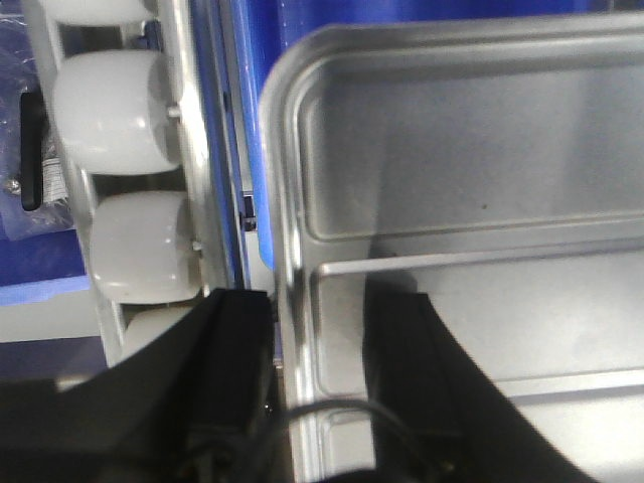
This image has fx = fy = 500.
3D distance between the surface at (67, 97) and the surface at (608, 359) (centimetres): 15.2
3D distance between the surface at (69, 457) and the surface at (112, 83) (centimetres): 8.9
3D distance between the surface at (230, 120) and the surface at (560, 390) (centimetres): 11.9
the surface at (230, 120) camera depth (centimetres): 15.0
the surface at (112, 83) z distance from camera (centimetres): 11.9
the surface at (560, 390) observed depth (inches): 5.3
